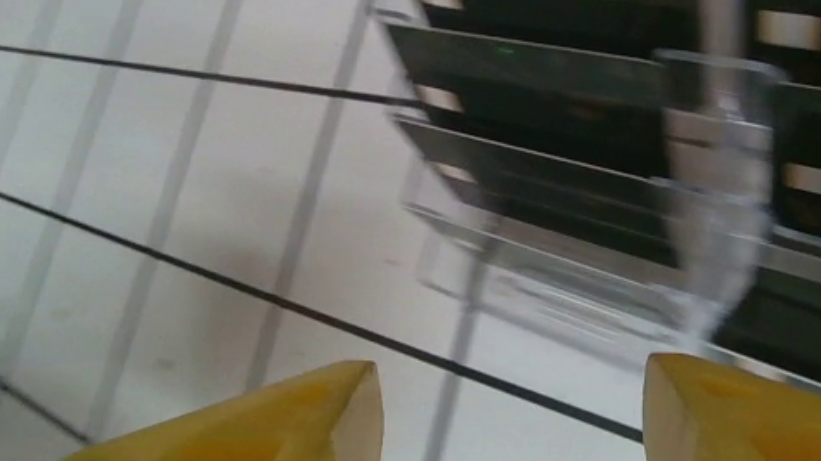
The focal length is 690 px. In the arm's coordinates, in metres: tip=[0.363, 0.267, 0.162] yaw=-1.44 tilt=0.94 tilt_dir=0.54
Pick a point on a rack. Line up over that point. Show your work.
Rack: at (704, 220)
Going straight down, the gripper lands at: (735, 396)
Gap right in the image ~ 0.007 m (as if seen from straight overhead; perspective puts the point's pixel left of the landing spot)
Gap up in the image ~ 0.044 m
Image right, in the arm's axes = (cos(yaw), sin(yaw)) = (cos(-1.44), sin(-1.44)) = (0.130, -0.991)
Image up, in the arm's axes = (-sin(yaw), cos(yaw)) = (0.991, 0.130)
Move = gap right * image right + gap up * image up = 0.007 * (0.130, -0.991) + 0.044 * (0.991, 0.130) = (0.045, -0.001) m
Goal = tip + move = (0.363, 0.267) + (0.045, -0.001) = (0.408, 0.266) m
Distance to move = sqrt(0.045**2 + (-0.001)**2) = 0.045 m
Already lined up (within 0.02 m)? 0.045 >= 0.02, so no
